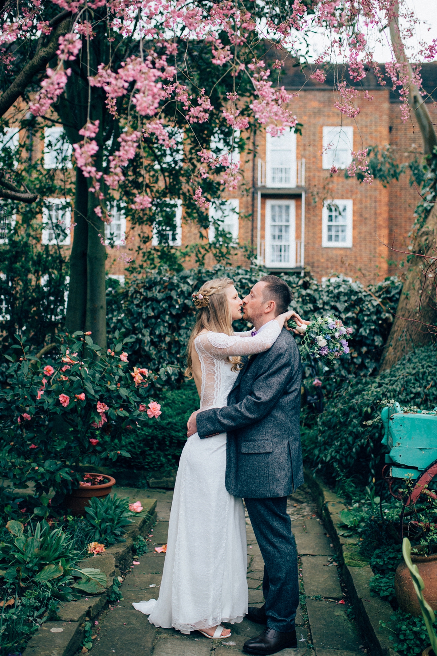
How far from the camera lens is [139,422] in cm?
397

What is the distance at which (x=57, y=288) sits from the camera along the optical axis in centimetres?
771

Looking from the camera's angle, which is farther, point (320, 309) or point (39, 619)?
point (320, 309)

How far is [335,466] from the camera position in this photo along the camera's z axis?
4.73 metres

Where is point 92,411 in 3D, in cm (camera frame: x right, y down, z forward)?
(-91, 60, 371)

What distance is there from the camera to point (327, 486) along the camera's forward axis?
203 inches

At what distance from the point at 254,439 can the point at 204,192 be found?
17.0ft

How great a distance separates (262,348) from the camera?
2701 mm

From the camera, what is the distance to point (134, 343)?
24.5 ft

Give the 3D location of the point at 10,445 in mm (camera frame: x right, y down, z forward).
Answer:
(-1535, 866, 3793)

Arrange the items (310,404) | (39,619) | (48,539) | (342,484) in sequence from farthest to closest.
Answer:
(310,404) > (342,484) > (48,539) > (39,619)

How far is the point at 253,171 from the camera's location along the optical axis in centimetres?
1852

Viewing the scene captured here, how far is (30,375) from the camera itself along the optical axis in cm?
370

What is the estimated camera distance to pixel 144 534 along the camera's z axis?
4.28 meters

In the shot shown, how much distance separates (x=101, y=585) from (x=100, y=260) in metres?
3.71

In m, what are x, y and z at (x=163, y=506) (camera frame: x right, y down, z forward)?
(-0.55, 1.80, 5.17)

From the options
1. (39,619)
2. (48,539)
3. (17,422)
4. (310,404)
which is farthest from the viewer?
(310,404)

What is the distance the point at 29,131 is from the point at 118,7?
14.9 feet

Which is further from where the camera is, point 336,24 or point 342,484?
point 342,484

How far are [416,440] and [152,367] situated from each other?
16.5ft

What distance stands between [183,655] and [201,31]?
3.52m

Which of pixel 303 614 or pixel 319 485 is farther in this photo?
pixel 319 485

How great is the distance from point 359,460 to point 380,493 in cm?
106
